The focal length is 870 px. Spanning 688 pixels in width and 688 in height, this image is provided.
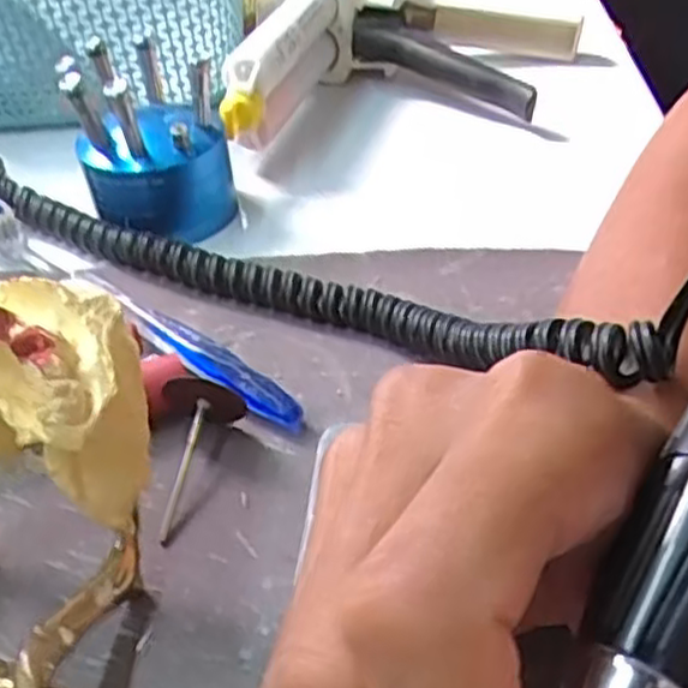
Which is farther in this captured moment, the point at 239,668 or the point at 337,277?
the point at 337,277

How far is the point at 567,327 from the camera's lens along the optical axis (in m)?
0.21

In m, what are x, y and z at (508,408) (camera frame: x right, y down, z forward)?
(0.024, 0.009, 0.124)

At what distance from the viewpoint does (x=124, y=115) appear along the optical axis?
12.81 inches

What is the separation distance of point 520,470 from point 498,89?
1.062ft

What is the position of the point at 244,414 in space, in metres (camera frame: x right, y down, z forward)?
(-0.030, 0.022, 0.267)

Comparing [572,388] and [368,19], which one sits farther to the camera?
[368,19]

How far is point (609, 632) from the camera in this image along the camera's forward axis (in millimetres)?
117

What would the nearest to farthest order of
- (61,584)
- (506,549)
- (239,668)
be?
(506,549) → (239,668) → (61,584)

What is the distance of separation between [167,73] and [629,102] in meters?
0.25

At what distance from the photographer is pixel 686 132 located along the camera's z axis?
0.28 m

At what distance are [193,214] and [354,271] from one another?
73mm

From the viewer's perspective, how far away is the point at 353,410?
0.28m

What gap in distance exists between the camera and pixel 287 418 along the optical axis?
0.26m

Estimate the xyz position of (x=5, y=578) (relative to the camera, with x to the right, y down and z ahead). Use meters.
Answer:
(-0.091, 0.063, 0.236)

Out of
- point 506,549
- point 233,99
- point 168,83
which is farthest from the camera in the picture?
point 168,83

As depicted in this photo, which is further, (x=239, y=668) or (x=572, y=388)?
(x=239, y=668)

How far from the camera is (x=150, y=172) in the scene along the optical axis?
33.9cm

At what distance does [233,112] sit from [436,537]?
295mm

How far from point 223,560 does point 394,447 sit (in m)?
0.11

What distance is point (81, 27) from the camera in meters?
0.41

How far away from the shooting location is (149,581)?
23.0cm

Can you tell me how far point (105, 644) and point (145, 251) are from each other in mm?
160
